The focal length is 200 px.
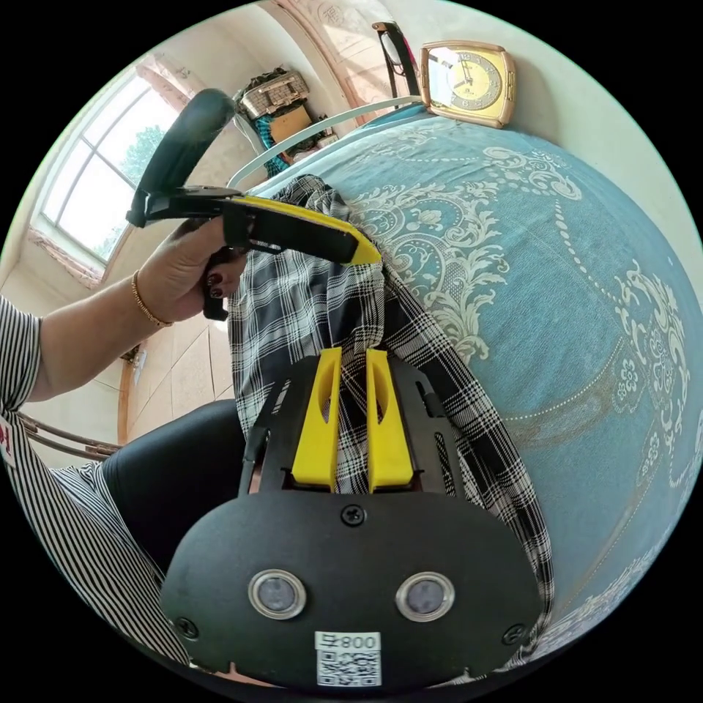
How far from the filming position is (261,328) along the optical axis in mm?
229

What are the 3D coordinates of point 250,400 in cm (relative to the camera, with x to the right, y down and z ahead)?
(-10.8, 4.3, 19.9)

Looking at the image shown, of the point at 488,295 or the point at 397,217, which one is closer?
the point at 488,295

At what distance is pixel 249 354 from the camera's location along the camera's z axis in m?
0.23

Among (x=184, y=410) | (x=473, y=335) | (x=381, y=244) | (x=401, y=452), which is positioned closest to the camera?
(x=401, y=452)

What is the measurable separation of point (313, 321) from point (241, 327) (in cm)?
11.1

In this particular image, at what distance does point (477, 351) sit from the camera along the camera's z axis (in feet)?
0.51

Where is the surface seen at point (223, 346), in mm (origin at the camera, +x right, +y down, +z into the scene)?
(-741, -75, 1042)

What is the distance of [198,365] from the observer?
1.11 m

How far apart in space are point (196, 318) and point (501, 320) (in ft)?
5.85

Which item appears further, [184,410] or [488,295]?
[184,410]

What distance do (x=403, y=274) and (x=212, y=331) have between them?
1.35 metres

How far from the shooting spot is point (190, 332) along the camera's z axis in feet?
4.21

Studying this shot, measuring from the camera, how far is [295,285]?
0.763 feet

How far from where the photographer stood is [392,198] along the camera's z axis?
0.812 ft

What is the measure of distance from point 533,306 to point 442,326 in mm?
96

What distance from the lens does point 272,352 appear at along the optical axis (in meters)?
0.21

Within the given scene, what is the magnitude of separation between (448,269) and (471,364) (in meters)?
0.10

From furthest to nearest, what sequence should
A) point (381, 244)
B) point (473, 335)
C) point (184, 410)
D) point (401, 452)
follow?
point (184, 410) > point (381, 244) > point (473, 335) > point (401, 452)

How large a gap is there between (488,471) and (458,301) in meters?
0.15

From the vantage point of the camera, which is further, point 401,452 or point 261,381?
point 261,381

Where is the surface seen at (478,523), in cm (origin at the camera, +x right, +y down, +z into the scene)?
(3.6, 4.7, 4.0)

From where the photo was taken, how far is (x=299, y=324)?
0.699ft
